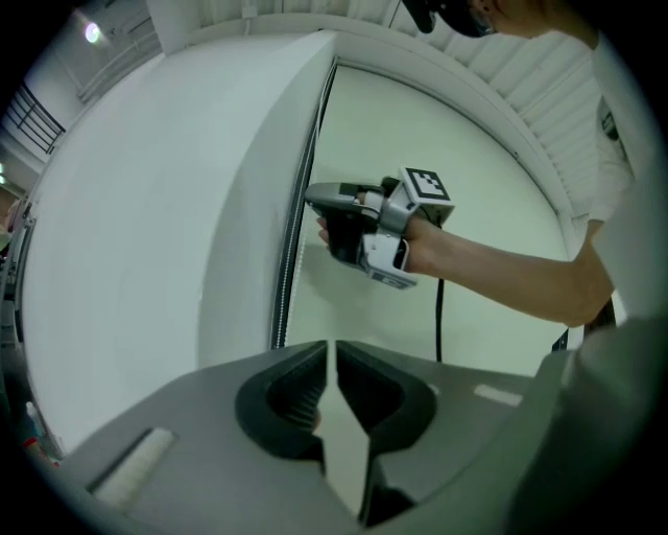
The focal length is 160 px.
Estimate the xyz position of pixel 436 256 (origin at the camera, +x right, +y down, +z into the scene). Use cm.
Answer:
(12.7, -1.4, 16.8)

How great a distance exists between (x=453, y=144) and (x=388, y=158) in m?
0.439

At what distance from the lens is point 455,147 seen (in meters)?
0.470

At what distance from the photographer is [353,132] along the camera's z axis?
0.382 m

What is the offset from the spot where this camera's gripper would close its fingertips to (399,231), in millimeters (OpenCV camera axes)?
(69, -95, 56)

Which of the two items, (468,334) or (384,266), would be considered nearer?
(384,266)

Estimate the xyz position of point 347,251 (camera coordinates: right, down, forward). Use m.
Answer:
(0.023, -0.025, 0.223)

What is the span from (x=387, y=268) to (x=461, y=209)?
452 mm

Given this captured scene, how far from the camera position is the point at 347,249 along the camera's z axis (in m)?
0.223

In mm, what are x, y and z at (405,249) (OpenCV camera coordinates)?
(88, -23, 173)

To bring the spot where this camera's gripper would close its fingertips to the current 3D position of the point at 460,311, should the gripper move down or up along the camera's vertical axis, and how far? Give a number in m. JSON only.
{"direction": "down", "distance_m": 0.057}

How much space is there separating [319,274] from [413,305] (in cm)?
21.2

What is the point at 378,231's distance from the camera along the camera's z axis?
0.173 meters

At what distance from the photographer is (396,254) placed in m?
0.171

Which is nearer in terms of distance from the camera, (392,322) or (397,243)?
(397,243)

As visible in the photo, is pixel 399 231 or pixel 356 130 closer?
pixel 399 231

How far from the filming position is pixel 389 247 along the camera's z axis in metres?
0.167

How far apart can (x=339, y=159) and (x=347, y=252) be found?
28.7 cm

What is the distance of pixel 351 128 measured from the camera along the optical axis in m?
0.386

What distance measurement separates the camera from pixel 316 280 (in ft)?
1.020

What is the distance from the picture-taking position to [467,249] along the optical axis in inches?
5.95

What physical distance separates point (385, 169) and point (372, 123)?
0.731 ft

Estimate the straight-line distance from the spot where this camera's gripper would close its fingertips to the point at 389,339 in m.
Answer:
0.245

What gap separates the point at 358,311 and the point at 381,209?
0.206 m
